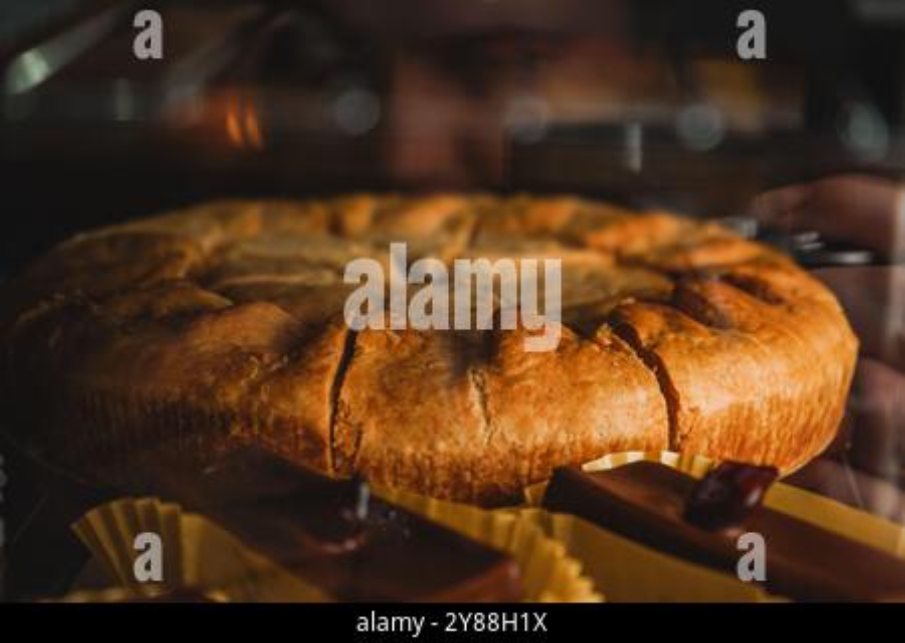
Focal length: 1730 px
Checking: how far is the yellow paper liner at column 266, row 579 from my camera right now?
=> Maybe 40.3 cm.
